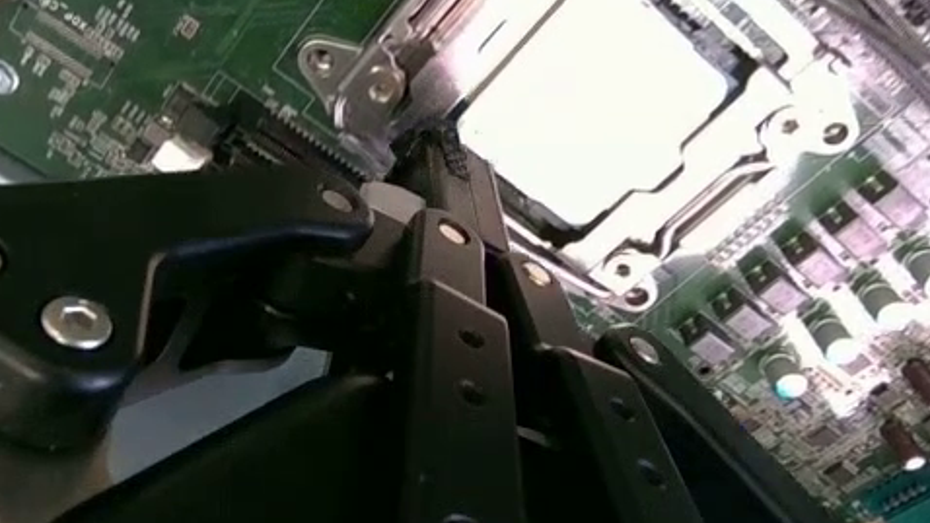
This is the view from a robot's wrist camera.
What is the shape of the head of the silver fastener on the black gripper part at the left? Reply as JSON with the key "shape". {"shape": "round"}
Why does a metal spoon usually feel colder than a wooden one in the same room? Metal conducts heat away from your hand faster than wood does.
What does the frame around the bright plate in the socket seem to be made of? The frame seems to be made of shiny metal.
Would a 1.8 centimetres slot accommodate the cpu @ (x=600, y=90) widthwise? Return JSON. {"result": false}
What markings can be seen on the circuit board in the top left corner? It has small white printed lines and lettering on its surface.
